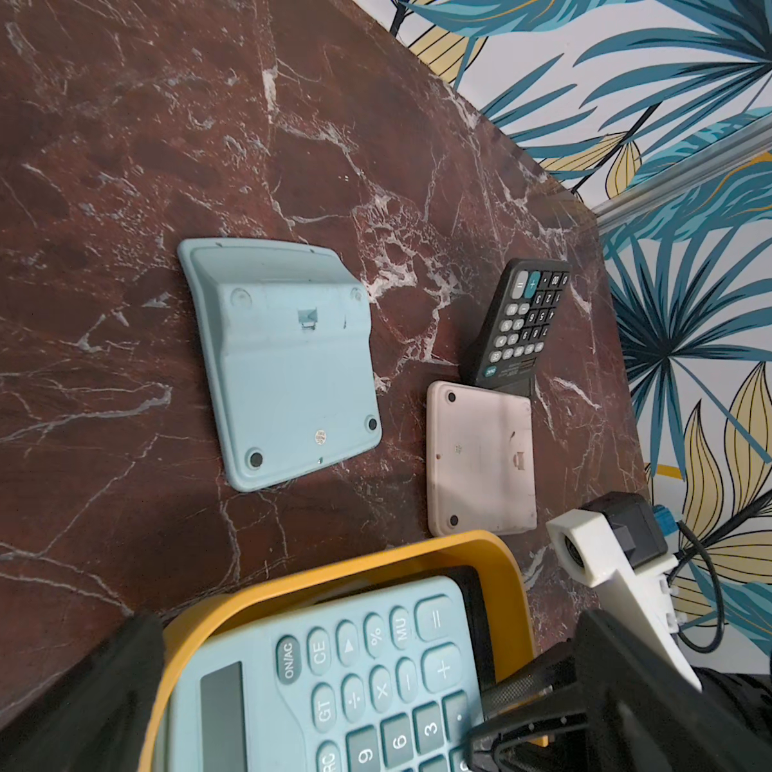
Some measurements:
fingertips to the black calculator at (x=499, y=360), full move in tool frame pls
12.5 centimetres right, 7.7 centimetres down, 31.1 centimetres forward.
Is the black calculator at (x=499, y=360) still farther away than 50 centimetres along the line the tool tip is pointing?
Nope.
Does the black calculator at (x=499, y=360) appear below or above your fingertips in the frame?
Above.
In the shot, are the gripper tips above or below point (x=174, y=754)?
Above.
